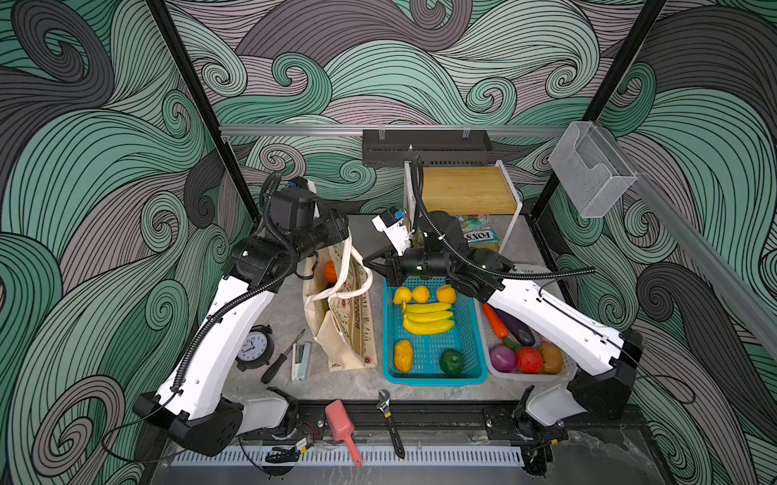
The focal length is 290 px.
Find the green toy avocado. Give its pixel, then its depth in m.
(451, 361), 0.805 m
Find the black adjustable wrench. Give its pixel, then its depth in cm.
(384, 403), 77.5 cm
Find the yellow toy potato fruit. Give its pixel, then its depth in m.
(403, 352), 0.823 m
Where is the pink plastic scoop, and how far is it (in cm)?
(340, 423), 73.2 cm
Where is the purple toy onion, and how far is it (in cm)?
(503, 359), 79.7 cm
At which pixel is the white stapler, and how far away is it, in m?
(301, 353), 0.844 m
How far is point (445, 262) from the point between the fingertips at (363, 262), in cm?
19.3
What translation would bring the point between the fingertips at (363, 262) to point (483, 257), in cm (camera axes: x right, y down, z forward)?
21.1, -1.9, -15.2
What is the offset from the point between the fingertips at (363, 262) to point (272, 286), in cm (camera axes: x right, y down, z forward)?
-11.0, 1.5, -24.0
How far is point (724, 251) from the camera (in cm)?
58.8
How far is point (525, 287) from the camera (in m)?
0.46
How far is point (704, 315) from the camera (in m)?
0.62
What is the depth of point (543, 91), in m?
0.89
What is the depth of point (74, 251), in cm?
54.1
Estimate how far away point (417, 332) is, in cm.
89.3
